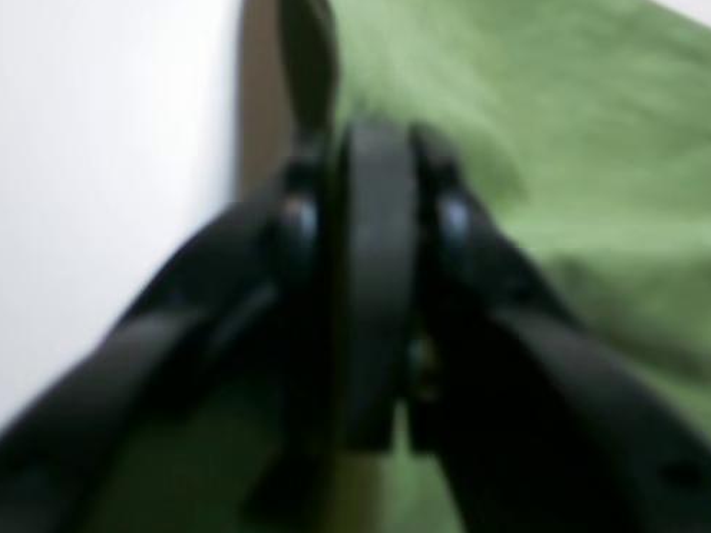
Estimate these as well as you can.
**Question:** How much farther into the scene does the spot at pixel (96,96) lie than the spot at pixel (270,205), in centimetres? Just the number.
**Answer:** 6.8

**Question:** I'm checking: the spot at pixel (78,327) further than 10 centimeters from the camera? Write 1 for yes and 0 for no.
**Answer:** 1

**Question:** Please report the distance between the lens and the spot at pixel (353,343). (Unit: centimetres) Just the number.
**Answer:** 10.0

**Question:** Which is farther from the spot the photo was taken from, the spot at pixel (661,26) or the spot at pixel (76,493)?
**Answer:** spot at pixel (661,26)

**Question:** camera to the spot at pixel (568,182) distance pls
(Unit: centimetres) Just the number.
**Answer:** 18.2

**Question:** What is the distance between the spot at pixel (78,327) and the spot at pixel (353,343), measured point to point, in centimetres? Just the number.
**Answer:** 8.5

